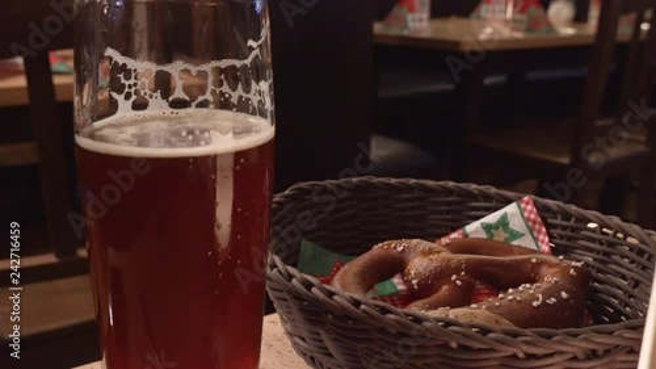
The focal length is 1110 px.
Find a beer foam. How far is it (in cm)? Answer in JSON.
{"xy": [175, 133], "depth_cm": 46.9}
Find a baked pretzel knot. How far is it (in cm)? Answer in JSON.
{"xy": [469, 264], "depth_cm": 60.9}
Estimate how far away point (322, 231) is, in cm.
66.6
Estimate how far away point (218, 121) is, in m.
0.480
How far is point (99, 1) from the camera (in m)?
0.453
